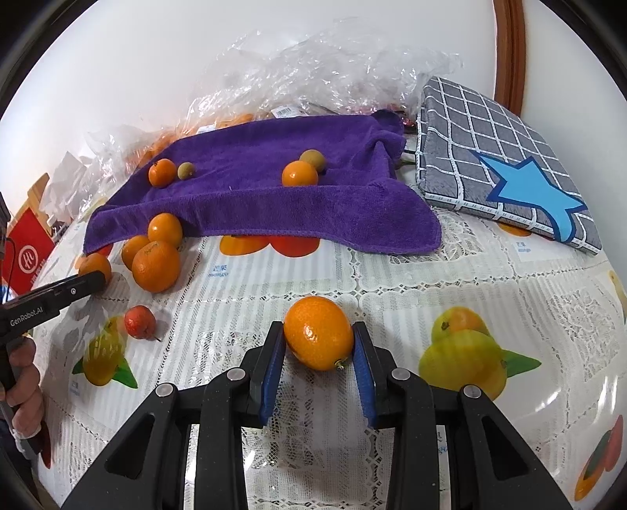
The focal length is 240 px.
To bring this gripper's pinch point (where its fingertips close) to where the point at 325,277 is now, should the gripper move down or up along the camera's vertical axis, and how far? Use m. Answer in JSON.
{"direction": "up", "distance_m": 0.030}

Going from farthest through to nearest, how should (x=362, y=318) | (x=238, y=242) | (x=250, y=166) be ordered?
(x=250, y=166), (x=238, y=242), (x=362, y=318)

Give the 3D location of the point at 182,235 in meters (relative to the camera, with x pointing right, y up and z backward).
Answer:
(-0.115, 0.027, -0.181)

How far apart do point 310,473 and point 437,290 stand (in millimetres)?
125

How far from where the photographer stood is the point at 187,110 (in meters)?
0.364

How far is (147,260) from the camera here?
140mm

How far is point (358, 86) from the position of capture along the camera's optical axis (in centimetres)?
29.2

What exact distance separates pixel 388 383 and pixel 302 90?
1.374ft

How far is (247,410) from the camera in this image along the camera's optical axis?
0.064m

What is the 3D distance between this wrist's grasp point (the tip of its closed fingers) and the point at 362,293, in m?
0.035

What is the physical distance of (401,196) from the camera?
0.145 m

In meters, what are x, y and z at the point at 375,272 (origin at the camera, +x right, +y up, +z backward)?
(0.037, -0.003, -0.151)

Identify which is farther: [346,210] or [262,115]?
[262,115]

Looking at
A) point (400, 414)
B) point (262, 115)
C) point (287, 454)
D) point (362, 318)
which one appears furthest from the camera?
point (262, 115)

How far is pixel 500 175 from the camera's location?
7.46 inches

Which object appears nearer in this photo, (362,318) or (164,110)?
(362,318)

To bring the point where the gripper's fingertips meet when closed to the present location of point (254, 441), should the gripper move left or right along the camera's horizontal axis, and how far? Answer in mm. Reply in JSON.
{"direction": "left", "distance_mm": 31}

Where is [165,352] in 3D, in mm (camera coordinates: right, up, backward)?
(-97, -54, -125)

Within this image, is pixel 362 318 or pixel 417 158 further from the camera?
pixel 417 158

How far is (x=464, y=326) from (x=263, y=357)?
0.366 feet

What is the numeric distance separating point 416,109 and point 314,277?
28.8 centimetres

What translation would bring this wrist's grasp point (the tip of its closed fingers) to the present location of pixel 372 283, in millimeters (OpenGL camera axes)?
(32, 26, -17)

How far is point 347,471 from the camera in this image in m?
0.077

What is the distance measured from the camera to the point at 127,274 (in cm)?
17.6

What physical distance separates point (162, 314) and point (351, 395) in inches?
5.39

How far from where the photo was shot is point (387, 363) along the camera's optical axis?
86 mm

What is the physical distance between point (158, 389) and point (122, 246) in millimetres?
231
